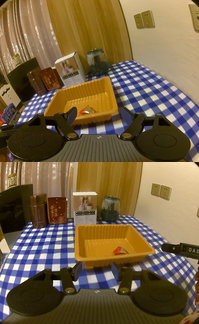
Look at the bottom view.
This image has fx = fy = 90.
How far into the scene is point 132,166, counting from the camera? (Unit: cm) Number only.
50.9
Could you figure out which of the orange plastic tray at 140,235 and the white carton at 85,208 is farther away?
white carton
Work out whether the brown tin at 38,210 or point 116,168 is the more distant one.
point 116,168
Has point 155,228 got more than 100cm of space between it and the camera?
no
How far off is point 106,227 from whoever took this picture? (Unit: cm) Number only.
42.2
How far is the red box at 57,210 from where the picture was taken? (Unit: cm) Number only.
47.4
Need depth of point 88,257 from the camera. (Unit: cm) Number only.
24.3
